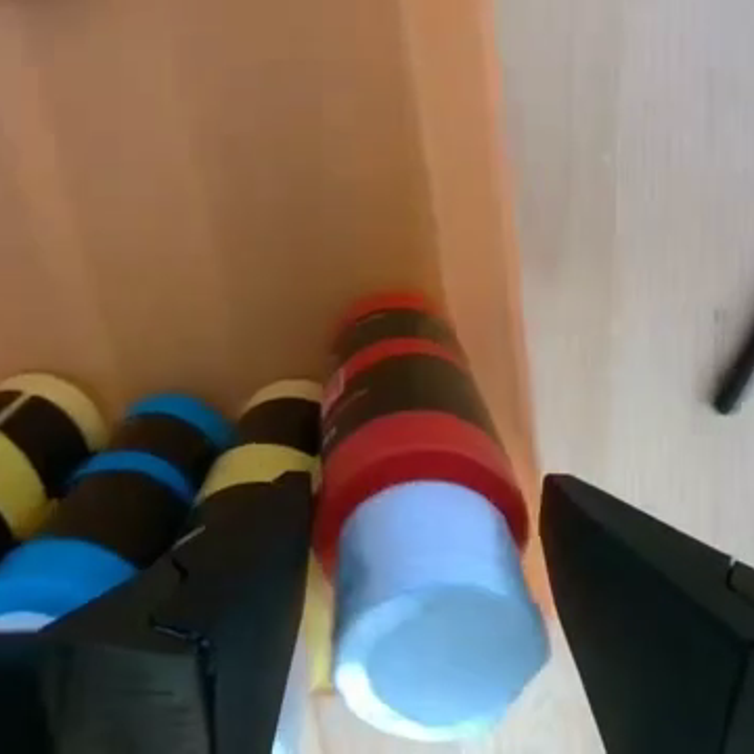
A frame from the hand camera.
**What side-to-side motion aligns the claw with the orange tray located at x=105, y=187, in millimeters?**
71 millimeters left

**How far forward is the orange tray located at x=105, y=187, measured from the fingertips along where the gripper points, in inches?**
2.7 inches

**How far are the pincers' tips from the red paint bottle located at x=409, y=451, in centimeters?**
1.8 centimeters

